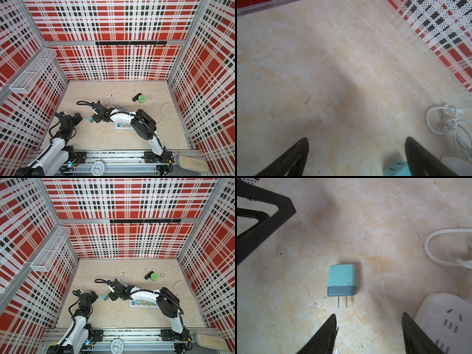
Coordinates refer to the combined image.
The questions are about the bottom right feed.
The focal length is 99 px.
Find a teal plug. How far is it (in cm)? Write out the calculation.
Pixel: (342, 280)
Opposite edges: (327, 286), (356, 285)
Span in the image = √((356 − 327)² + (286 − 285)²) = 29 px
Actual span ≈ 4.4 cm
Distance from the camera = focal length × actual span ÷ span in the image = 99 × 4.4 ÷ 29 = 15.0 cm
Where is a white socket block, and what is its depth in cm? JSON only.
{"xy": [453, 323], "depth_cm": 12.2}
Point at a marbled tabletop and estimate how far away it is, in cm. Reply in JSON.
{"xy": [377, 223], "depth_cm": 19.5}
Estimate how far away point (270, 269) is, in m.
0.193
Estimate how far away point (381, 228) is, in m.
0.192
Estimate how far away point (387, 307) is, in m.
0.160
